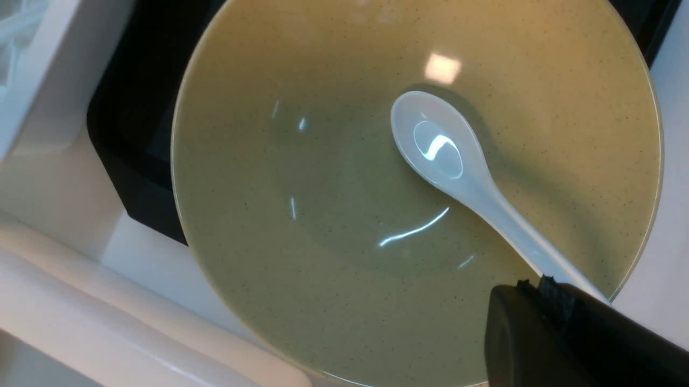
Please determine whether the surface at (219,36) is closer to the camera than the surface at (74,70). Yes.
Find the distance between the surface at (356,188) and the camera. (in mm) Roughly 298 mm.
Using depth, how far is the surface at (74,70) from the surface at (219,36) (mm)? Roughly 113 mm.
